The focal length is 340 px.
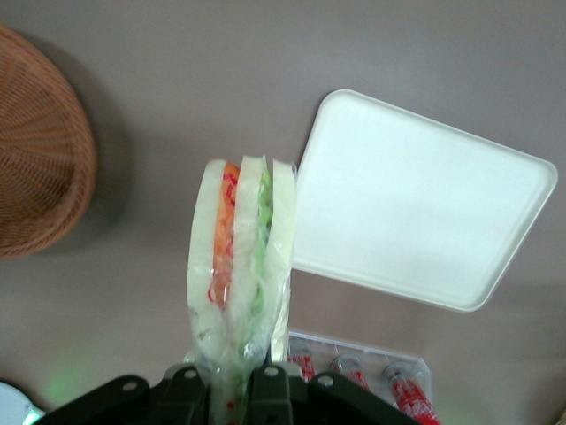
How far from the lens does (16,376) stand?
0.576 m

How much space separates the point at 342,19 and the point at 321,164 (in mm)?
182

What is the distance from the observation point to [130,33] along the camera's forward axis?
0.416 meters

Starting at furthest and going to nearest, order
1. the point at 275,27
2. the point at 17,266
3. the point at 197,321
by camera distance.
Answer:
the point at 17,266 > the point at 275,27 > the point at 197,321

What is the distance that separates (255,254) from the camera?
0.127 meters

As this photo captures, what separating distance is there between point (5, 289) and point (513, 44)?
0.803 meters

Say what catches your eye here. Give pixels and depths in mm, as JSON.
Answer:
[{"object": "sandwich", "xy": [240, 266], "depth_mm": 125}, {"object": "basket", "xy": [40, 150], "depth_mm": 439}, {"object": "tray", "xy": [424, 204], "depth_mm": 514}]

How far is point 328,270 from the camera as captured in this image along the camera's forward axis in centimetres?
54.2

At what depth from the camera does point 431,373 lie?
2.063 ft

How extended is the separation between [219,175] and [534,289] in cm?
64.3

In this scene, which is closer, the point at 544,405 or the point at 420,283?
the point at 420,283

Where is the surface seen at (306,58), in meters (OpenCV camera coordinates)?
(0.027, -0.202, 0.438)

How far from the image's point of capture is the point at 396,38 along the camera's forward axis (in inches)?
17.16

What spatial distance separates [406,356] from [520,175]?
1.161ft

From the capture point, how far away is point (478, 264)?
1.821 feet

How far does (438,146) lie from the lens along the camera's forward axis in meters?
0.485

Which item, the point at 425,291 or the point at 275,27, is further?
the point at 425,291

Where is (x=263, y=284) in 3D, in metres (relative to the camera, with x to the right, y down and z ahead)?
(-0.008, 0.024, 0.124)
